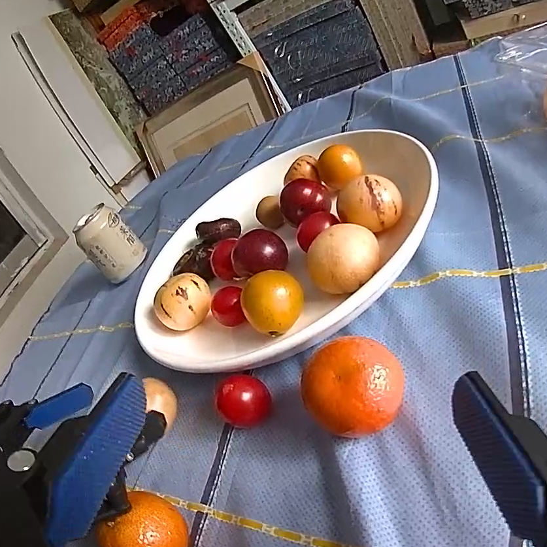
Operator: A robot reported the small red fruit @ (309, 223) as the more distant object compared with the orange fruit @ (353, 381). Was that report accurate?
Robot: yes
Operator: Tearing strips off a print of this image starting at its bottom, which of the orange fruit @ (353, 381) or the small red fruit @ (309, 223) is torn away first?
Robot: the orange fruit
Operator: Which of the orange fruit @ (353, 381) or the cherry tomato @ (244, 399) could be slid left, as the camera sees it, without getting any closer to the other?
Robot: the cherry tomato
